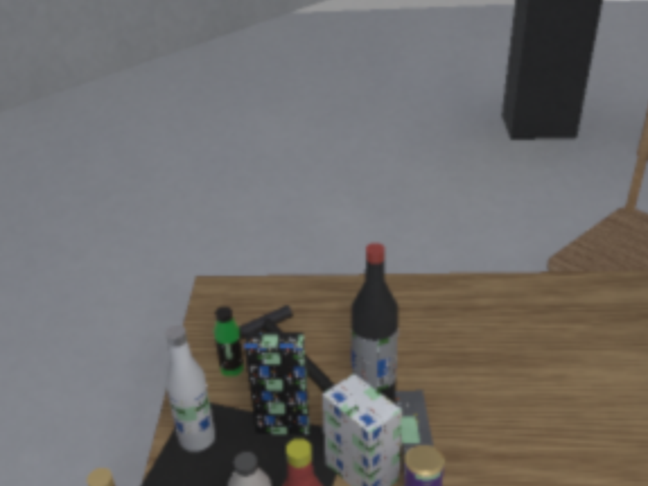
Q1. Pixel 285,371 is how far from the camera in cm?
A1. 114.8

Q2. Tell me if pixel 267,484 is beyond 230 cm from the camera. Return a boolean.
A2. False

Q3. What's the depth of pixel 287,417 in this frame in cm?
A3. 120.6

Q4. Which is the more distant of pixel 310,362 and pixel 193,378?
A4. pixel 310,362

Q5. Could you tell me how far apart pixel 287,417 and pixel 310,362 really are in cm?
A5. 14.7

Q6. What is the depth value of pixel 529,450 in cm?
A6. 119.0

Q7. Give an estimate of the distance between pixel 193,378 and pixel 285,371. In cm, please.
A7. 14.1

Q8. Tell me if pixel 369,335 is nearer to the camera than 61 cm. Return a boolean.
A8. False

